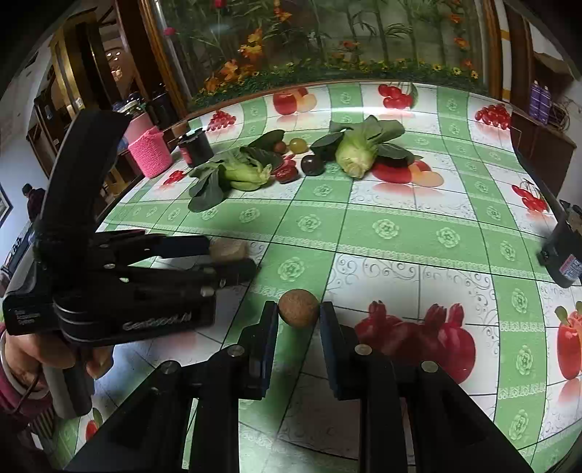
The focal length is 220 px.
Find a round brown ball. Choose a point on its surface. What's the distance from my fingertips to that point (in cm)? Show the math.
Where the fingertips would meet: at (299, 311), depth ≈ 12.9 cm
Round brown ball: at (298, 304), depth ≈ 11.3 cm
Forward = object depth − fingertip depth = 11.3 − 12.9 = -1.6 cm
Right of the fingertips ≈ -0.1 cm
Down from the fingertips ≈ -0.8 cm
Distance = √(forward² + right² + down²) = √((-1.6)² + (-0.1)² + (-0.8)²) = 1.8 cm
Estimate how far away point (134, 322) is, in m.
0.074
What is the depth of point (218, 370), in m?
0.066
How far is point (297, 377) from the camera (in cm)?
12.1
